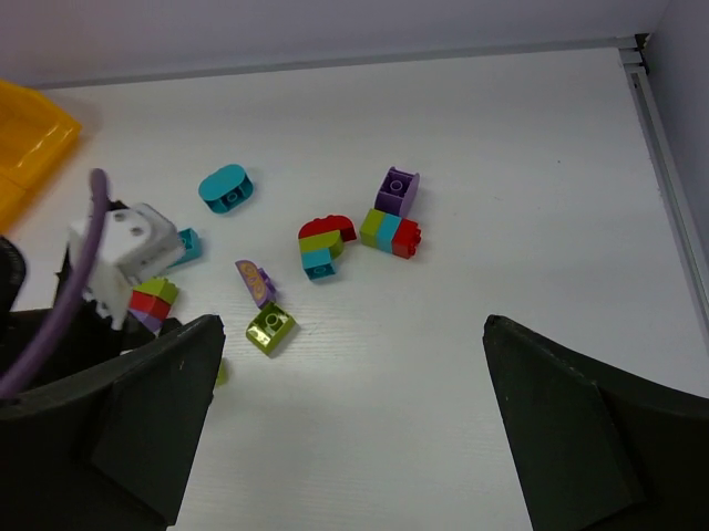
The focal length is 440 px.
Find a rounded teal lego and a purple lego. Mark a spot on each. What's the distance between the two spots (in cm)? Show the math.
Rounded teal lego: at (227, 187), depth: about 53.1 cm
Purple lego: at (400, 187), depth: about 48.9 cm
Difference in the image plane: about 20.6 cm
Depth difference = 53.1 - 48.9 = 4.2 cm
Straight-line distance = sqrt(difference in the image plane^2 + depth difference^2) = sqrt(20.6^2 + 4.2^2) = 21.0 cm
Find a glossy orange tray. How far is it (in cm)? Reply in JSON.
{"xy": [38, 133], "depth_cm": 66.5}
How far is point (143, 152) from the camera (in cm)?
61.9
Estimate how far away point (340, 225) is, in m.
0.484
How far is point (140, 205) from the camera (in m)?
0.269
